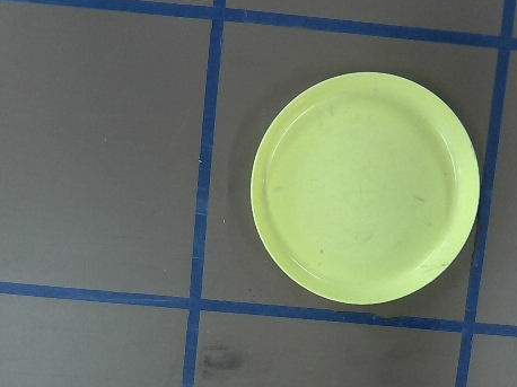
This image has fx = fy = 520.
Measured across, the yellow plate at pixel 364,184 comes to 18.5 cm.
The yellow plate at pixel 364,184 appears at a camera distance of 43.4 cm.
